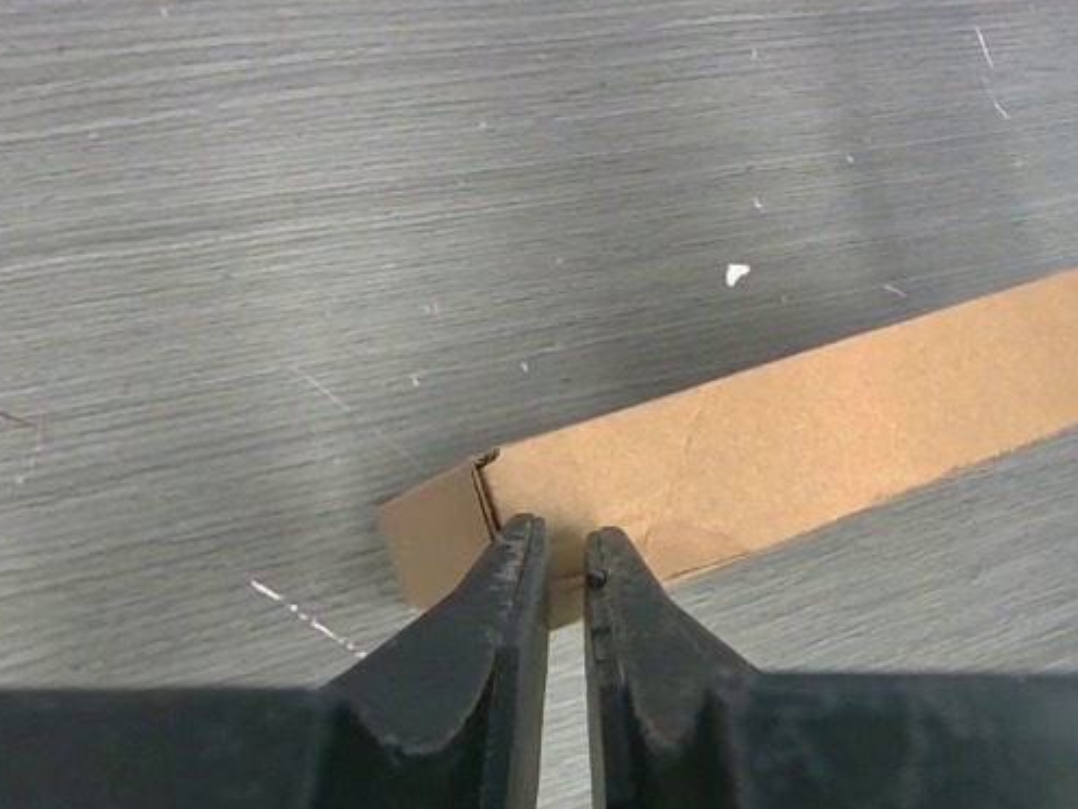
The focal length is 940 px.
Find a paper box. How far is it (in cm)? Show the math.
Pixel: (872, 396)
Edge pixels: (817, 349), (869, 506)
Apparent size = √((869 − 817)² + (506 − 349)²) = 165 px
Physical size ≈ 3.0 cm
Depth = focal length × physical size ÷ apparent size = 940 × 3.0 ÷ 165 = 17.1 cm
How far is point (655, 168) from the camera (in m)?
0.316
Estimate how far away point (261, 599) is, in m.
0.260
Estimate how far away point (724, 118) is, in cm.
32.7
